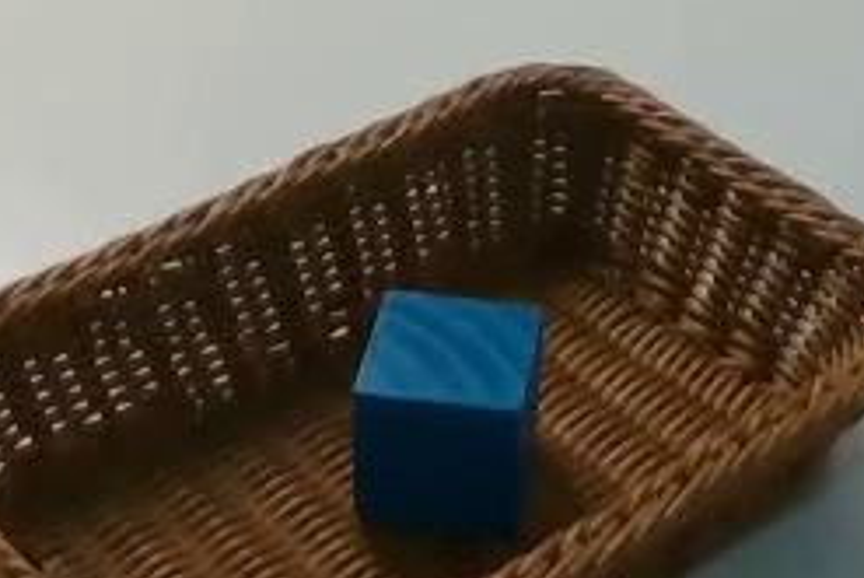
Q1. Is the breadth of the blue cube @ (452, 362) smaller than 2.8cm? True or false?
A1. False.

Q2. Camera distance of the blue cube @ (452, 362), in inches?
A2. ~24.6in.

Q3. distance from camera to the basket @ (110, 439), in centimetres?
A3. ~67.0cm.

